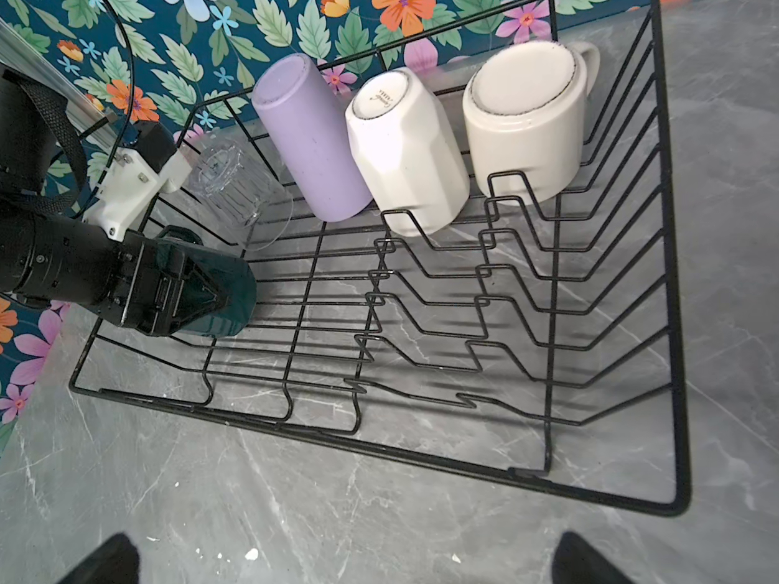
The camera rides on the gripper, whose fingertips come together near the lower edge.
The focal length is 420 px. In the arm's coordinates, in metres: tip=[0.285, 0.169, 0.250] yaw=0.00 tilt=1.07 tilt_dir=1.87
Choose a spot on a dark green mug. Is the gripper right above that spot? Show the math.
Dark green mug: at (226, 307)
Where the gripper would land: (504, 576)
Error right in the image ~ -0.198 m
Error up in the image ~ 0.203 m
Image right, in the arm's axes = (cos(yaw), sin(yaw)) = (cos(0.00), sin(0.00)) = (1.000, 0.000)
Image up, in the arm's axes = (-sin(yaw), cos(yaw)) = (0.000, 1.000)
Move = error right * image right + error up * image up = -0.198 * (1.000, 0.000) + 0.203 * (0.000, 1.000) = (-0.198, 0.203) m
New position = tip + move = (0.285, 0.169) + (-0.198, 0.203) = (0.087, 0.372) m
Distance to move = sqrt((-0.198)**2 + 0.203**2) = 0.284 m
Lined up (within 0.02 m)? 0.284 >= 0.02, so no
